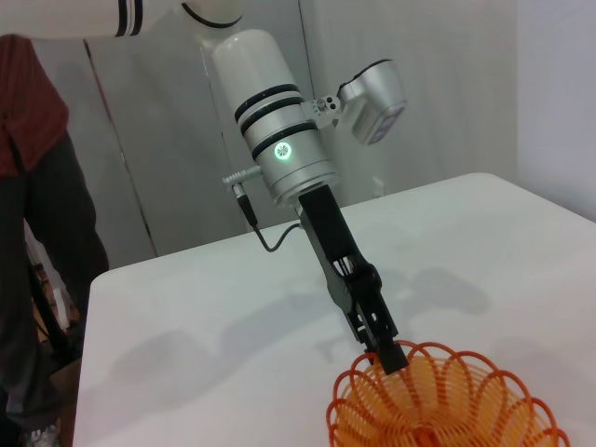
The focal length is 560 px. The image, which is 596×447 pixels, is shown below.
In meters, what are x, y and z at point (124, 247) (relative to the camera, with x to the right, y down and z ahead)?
(-0.626, 0.079, 1.970)

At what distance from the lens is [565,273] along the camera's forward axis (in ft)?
1.944

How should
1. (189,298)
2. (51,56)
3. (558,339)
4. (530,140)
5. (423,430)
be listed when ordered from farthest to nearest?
(51,56) → (530,140) → (189,298) → (558,339) → (423,430)

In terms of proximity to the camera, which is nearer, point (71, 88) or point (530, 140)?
point (530, 140)

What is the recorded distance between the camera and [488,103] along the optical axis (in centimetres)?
90.5

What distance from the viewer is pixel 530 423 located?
340 mm

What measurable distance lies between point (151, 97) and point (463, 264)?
1383 millimetres

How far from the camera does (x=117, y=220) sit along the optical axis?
191.6 cm

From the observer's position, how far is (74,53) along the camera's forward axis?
1.649 metres

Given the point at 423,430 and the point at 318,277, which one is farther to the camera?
the point at 318,277

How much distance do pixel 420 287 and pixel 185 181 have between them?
1437 millimetres

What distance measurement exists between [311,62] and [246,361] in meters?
1.474

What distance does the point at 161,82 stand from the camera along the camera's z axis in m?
1.755

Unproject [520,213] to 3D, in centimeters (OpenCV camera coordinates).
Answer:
(27.7, -1.4, 72.7)

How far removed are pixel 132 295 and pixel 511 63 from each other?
24.14 inches

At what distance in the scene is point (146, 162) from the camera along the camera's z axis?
6.089 feet

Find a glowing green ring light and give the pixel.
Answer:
[284,152]

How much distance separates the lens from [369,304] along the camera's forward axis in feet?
1.262
